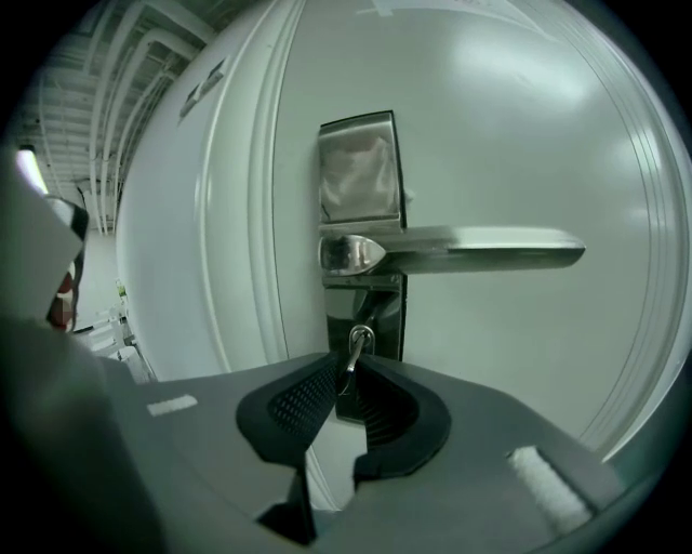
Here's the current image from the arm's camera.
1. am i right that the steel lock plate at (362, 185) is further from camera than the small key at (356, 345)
No.
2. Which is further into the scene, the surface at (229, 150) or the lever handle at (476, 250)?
surface at (229, 150)
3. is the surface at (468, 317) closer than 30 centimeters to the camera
Yes.
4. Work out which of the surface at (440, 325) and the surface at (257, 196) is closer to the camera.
surface at (440, 325)
